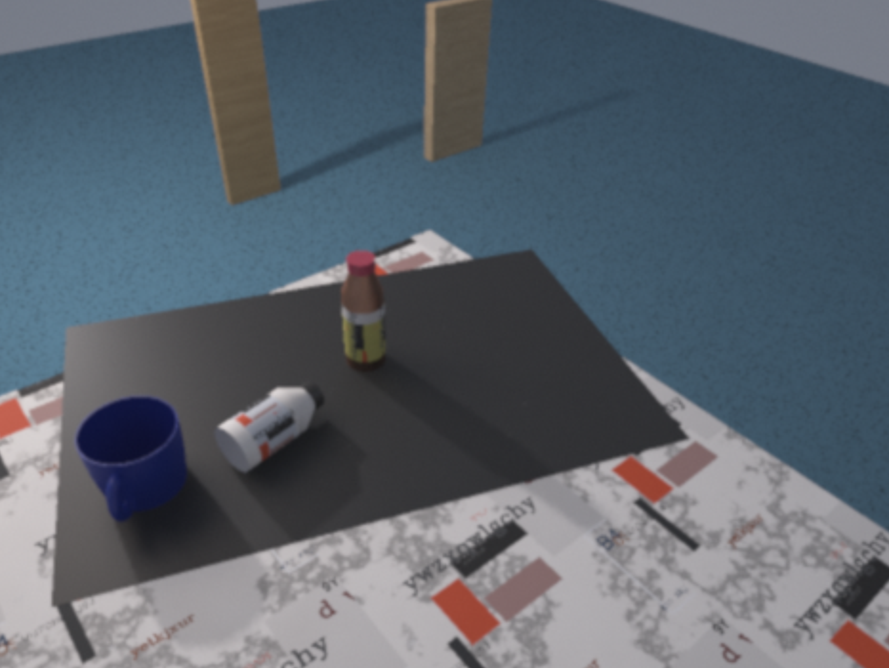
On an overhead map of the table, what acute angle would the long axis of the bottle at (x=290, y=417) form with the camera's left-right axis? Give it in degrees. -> 50°
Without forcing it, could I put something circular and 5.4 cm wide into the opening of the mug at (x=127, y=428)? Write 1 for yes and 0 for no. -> 1
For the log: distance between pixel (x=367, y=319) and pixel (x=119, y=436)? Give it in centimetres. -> 27.4 cm
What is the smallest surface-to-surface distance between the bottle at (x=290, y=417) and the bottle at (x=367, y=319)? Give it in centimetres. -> 7.4 cm
